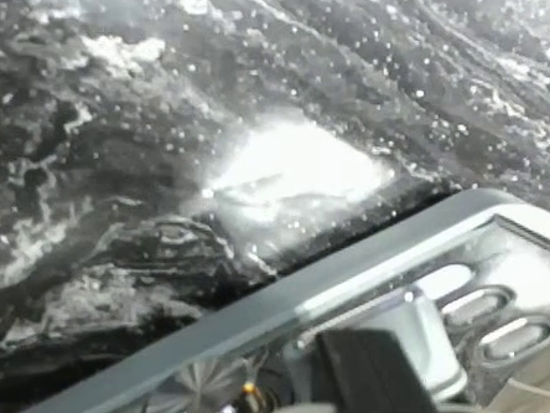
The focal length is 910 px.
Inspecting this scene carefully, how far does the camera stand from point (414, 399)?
0.140 metres

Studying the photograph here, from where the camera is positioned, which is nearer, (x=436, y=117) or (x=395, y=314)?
(x=395, y=314)

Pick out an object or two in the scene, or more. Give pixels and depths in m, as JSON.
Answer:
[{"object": "press handle", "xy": [436, 340], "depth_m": 0.204}]

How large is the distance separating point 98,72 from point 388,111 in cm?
8.1

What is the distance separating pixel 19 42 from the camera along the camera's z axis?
0.218 metres

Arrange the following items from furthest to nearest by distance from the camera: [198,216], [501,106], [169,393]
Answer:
[501,106] → [198,216] → [169,393]

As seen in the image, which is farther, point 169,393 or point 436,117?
point 436,117

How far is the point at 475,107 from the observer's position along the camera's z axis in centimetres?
26.6

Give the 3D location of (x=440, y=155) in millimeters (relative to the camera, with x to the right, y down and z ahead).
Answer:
(46, -14, 265)

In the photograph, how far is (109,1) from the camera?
22.3cm

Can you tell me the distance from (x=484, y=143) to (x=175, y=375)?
115 mm

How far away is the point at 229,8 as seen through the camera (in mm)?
235

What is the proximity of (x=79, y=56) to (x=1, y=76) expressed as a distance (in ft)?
0.064

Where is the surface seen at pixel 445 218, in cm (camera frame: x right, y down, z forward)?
(4.5, 0.4, 25.2)

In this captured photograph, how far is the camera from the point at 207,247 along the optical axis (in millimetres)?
246

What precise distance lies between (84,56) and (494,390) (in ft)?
0.404

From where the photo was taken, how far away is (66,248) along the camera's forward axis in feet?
0.760

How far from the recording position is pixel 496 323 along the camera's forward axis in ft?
0.673
